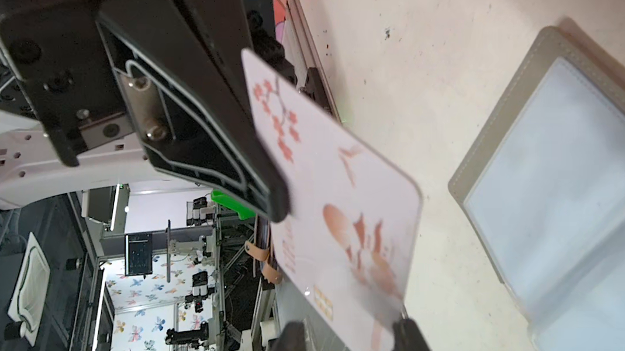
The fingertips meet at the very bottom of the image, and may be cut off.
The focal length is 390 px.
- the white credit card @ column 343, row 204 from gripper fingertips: 3.3 cm
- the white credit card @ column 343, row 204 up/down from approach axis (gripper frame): 3.2 cm up
